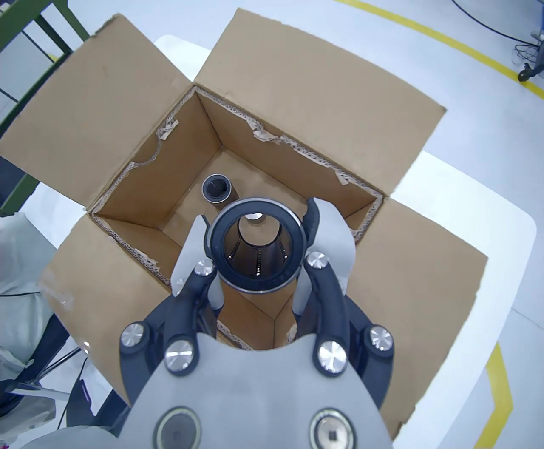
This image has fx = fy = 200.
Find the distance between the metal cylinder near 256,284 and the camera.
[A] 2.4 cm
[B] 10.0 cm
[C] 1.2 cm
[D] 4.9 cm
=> B
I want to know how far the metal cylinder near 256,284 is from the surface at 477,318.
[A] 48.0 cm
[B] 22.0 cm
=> A
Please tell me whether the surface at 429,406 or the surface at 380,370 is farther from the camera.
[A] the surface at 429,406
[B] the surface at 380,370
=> A
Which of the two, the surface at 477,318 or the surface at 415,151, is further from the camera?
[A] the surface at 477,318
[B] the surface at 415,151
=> A
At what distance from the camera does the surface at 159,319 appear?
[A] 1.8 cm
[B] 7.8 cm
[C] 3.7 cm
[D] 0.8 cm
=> B
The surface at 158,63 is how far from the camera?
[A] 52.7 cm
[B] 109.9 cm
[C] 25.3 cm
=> C
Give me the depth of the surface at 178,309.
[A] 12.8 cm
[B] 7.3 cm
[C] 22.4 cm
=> B
